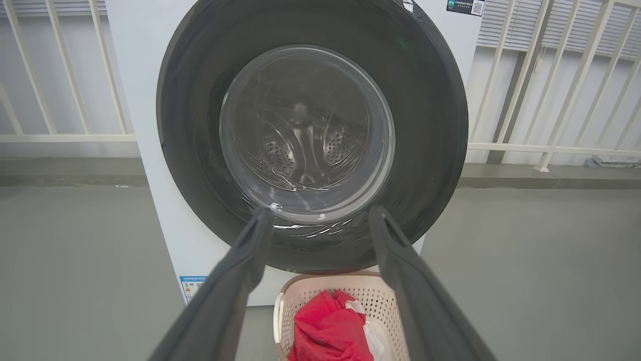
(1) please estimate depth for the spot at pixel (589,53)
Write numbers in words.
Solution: One thousand two hundred seventy-three millimetres.
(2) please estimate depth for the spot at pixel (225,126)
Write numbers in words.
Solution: Four hundred sixty-five millimetres.
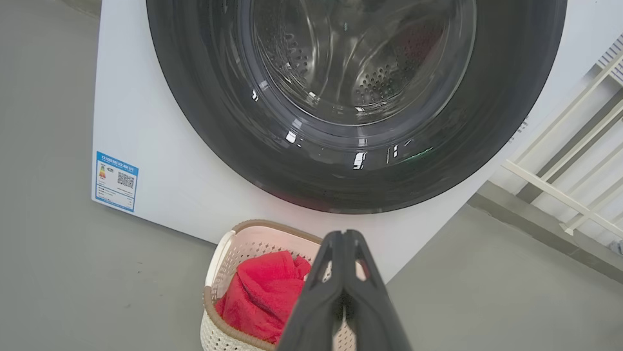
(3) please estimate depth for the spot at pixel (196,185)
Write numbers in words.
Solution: Five hundred eighty-six millimetres.
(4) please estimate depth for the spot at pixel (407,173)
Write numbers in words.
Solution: Four hundred eighty-nine millimetres.
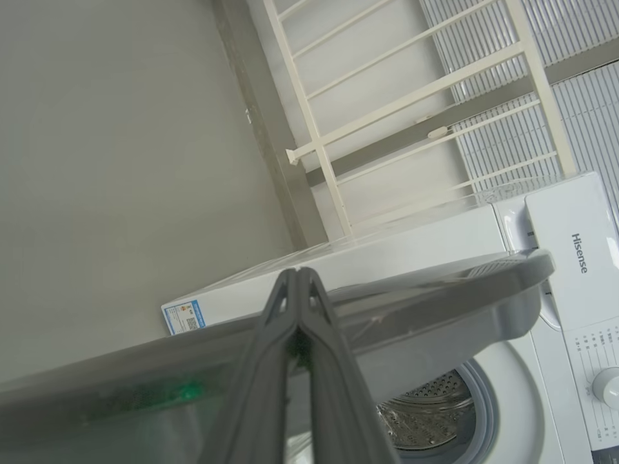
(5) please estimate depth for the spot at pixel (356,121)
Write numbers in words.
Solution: One thousand five hundred five millimetres.
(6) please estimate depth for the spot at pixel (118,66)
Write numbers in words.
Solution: Nine hundred twenty-three millimetres.
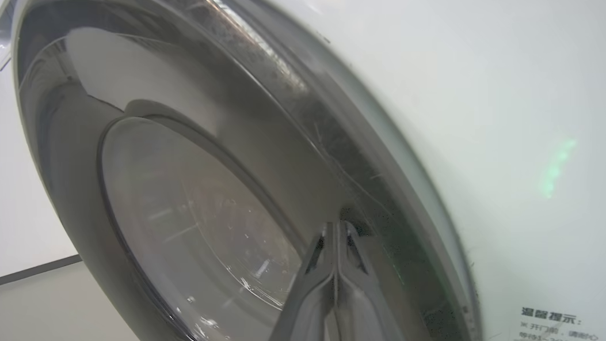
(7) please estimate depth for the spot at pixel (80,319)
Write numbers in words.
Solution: One thousand one hundred eight millimetres.
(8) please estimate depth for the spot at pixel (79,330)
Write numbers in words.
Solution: One thousand fifty millimetres.
